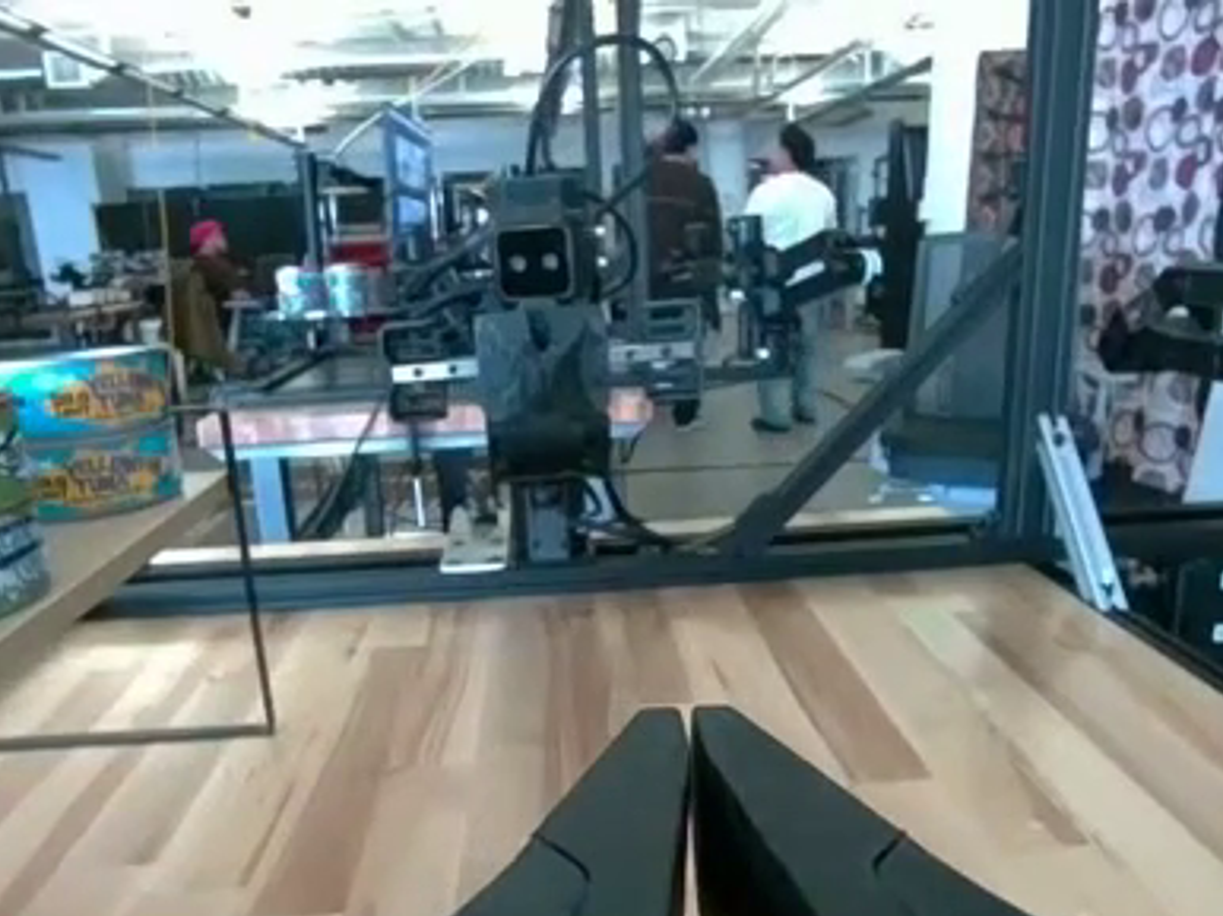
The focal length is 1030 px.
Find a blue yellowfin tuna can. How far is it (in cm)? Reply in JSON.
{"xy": [99, 391], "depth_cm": 42.4}
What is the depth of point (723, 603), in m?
0.73
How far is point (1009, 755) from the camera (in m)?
0.50
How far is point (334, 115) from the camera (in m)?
4.06
